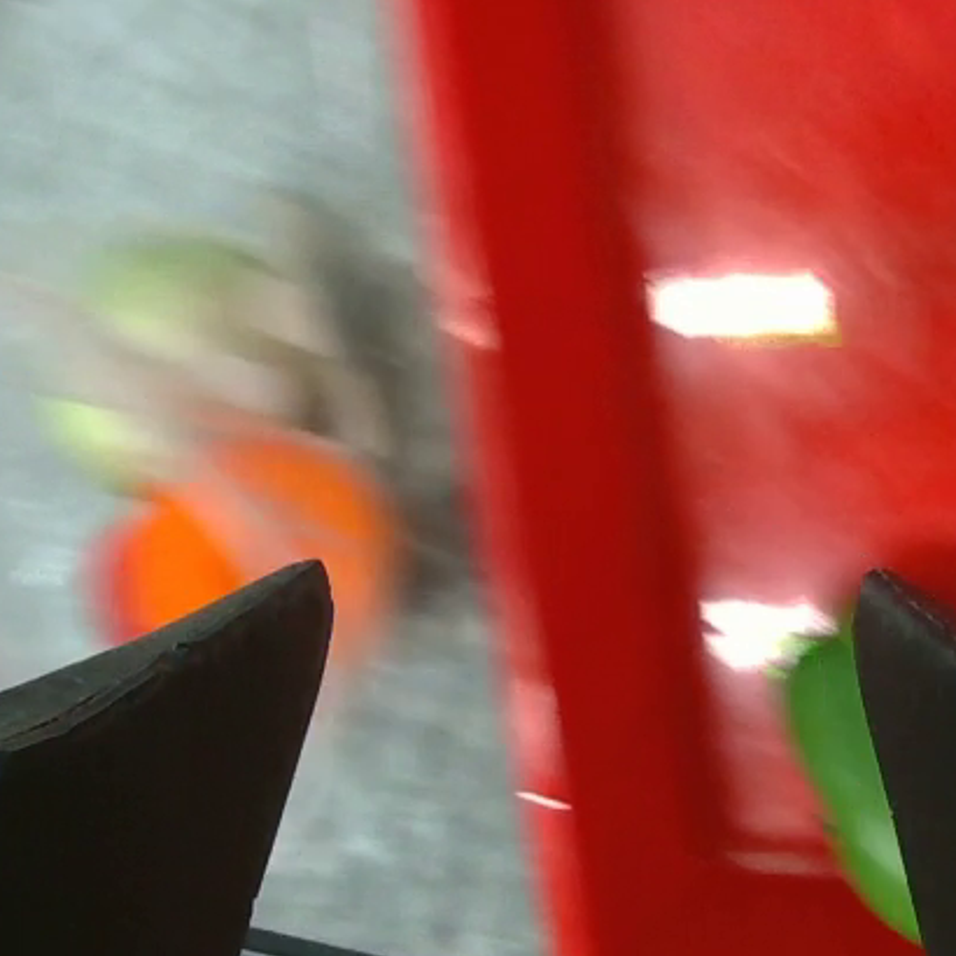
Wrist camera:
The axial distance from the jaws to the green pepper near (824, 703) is 3 centimeters.
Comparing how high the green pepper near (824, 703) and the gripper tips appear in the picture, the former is lower.
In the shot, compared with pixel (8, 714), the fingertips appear higher.
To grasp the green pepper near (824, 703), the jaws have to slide right.
